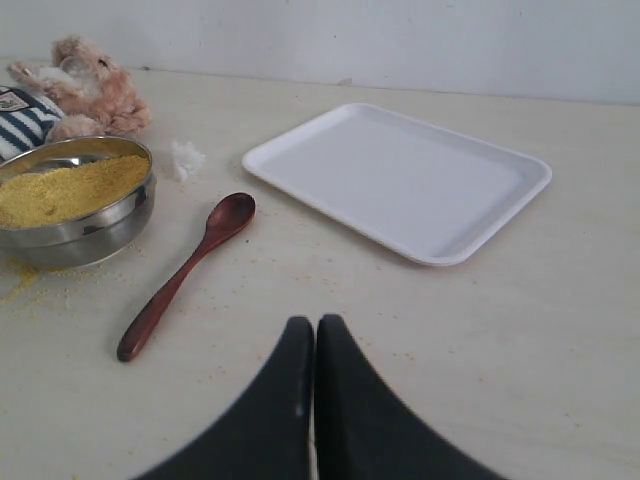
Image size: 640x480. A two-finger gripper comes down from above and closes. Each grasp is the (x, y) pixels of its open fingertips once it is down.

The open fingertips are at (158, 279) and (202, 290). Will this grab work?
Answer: Yes

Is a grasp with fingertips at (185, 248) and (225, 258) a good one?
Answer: Yes

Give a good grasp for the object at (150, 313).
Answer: [[178, 263], [212, 269]]

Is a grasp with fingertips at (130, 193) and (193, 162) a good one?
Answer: No

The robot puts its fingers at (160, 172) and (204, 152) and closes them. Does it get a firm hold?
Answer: Yes

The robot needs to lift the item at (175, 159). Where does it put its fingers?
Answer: [[164, 167], [208, 155]]

